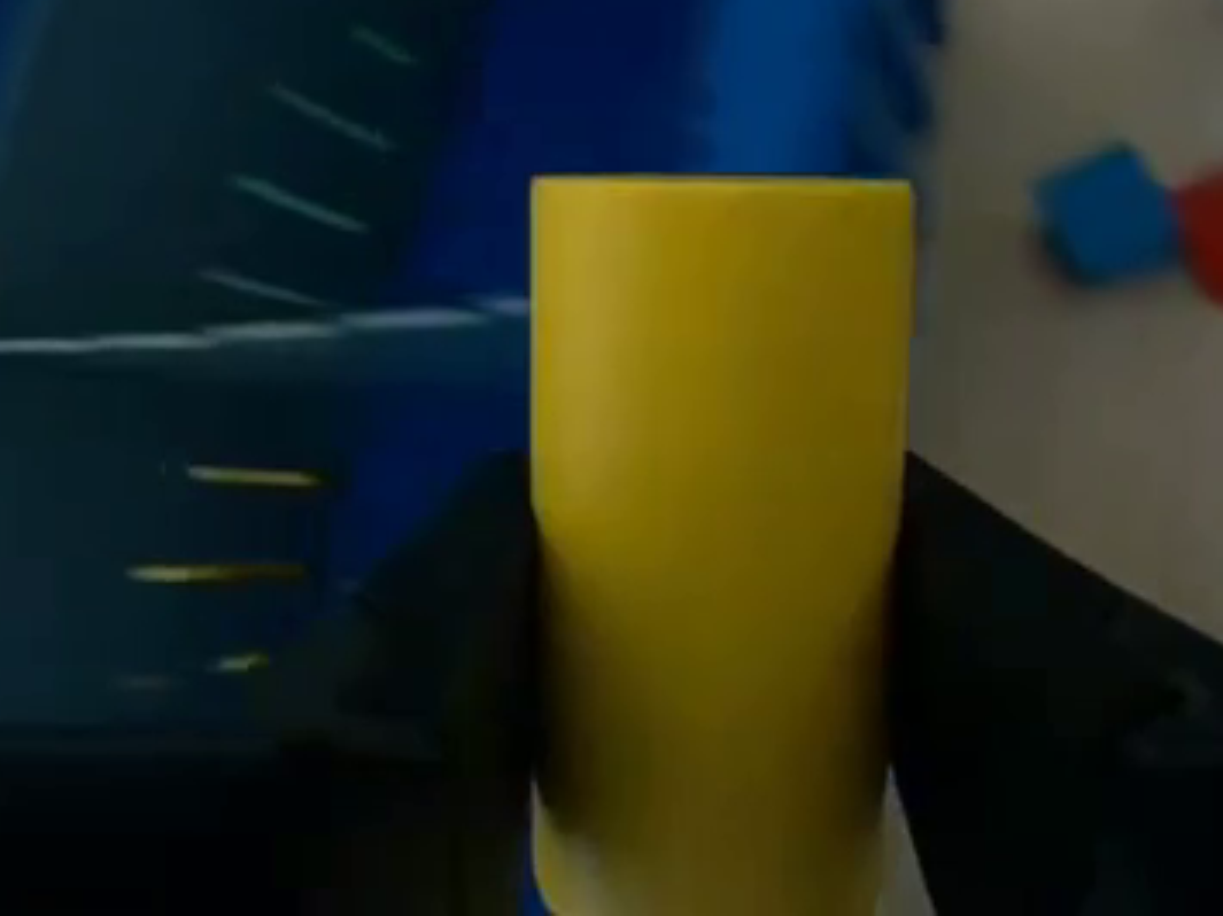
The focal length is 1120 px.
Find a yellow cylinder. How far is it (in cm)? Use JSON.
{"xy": [718, 284], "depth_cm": 7.8}
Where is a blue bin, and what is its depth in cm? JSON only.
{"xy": [80, 1], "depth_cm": 29.2}
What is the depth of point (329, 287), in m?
0.39
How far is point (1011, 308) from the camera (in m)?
0.35
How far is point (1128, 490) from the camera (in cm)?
32.1
